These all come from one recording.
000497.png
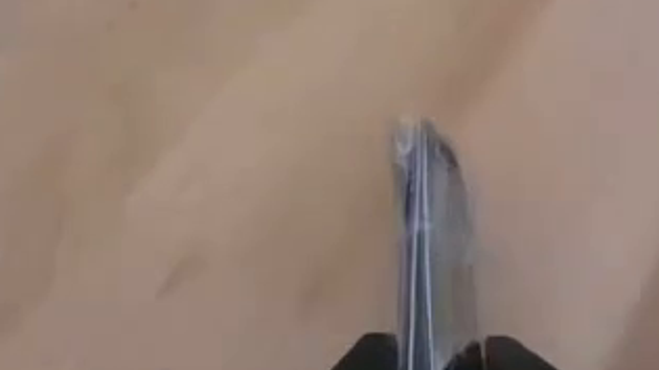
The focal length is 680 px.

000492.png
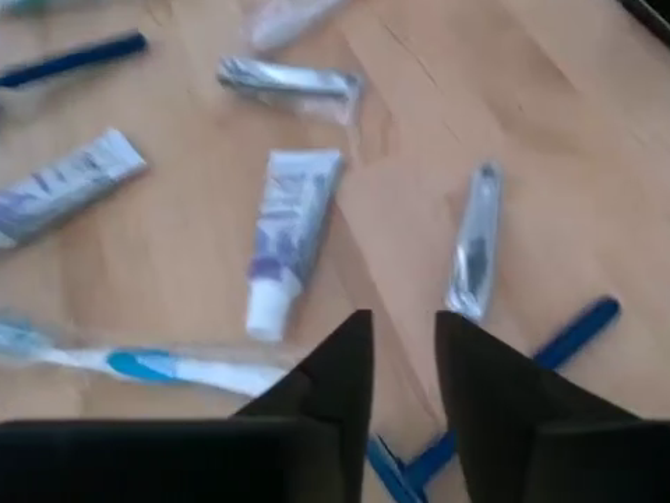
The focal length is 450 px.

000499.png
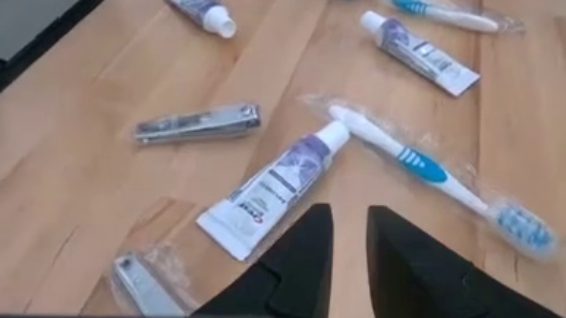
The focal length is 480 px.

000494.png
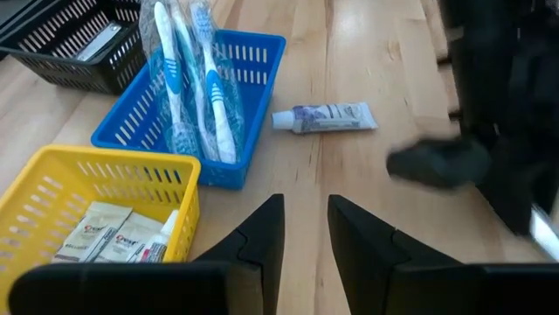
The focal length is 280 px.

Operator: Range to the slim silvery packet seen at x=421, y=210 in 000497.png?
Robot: 11.3 cm, roughly.
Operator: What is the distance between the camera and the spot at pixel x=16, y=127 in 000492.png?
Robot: That's 28.7 cm.
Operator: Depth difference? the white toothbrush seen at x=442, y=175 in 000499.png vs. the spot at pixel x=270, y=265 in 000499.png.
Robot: Around 20.0 cm, I think.
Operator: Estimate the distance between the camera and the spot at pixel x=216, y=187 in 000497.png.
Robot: Looks like 12.7 cm.
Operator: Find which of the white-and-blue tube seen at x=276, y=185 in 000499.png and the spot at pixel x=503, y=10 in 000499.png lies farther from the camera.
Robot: the spot at pixel x=503, y=10 in 000499.png
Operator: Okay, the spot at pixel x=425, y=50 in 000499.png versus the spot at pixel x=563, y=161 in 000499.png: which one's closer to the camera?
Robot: the spot at pixel x=563, y=161 in 000499.png
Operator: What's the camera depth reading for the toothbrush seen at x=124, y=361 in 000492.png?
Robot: 19.6 cm, roughly.
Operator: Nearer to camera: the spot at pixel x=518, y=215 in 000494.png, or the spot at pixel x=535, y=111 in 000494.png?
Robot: Should be the spot at pixel x=535, y=111 in 000494.png.
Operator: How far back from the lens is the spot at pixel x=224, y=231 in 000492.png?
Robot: Close to 22.8 cm.
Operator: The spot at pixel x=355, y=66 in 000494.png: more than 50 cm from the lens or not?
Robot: no
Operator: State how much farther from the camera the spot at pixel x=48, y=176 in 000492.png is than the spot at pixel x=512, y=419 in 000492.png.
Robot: It's 18.0 cm deeper.
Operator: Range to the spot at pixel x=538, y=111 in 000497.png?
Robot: That's 12.9 cm.
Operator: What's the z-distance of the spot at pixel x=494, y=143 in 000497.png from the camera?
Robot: It's roughly 12.6 cm from the lens.
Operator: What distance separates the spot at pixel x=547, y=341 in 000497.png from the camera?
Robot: Depth: 10.5 cm.
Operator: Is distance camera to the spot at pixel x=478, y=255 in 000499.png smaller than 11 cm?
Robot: no
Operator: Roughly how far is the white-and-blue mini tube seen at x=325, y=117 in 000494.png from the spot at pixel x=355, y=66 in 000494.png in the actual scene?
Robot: About 11.0 cm apart.
